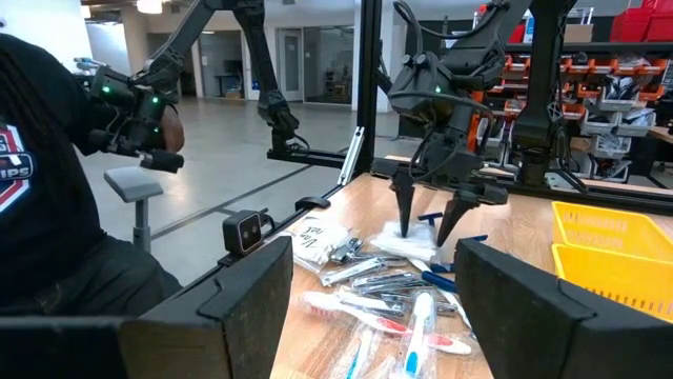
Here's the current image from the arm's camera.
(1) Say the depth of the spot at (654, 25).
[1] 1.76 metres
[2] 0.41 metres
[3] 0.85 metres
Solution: 1
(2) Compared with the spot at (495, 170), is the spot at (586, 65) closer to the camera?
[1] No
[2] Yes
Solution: 1
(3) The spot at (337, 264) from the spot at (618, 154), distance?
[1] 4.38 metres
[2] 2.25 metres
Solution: 2
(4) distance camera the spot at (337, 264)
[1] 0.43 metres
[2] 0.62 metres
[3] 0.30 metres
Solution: 1
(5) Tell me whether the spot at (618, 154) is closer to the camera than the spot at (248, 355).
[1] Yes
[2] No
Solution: 2
